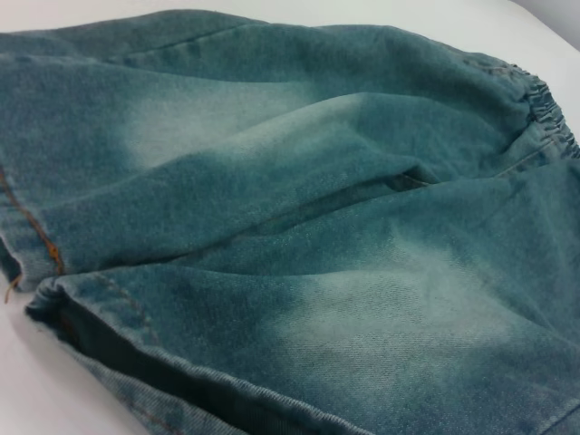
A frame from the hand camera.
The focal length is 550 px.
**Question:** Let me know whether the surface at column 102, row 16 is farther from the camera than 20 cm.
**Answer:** yes

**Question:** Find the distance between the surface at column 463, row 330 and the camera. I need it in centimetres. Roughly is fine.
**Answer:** 30 cm

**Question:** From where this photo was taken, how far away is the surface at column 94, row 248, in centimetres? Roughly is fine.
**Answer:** 23 cm

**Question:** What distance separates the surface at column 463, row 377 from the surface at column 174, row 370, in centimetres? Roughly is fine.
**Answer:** 15 cm

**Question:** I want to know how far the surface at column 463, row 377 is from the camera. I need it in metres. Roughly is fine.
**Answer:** 0.28 m

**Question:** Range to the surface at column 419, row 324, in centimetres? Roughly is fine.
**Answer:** 29 cm

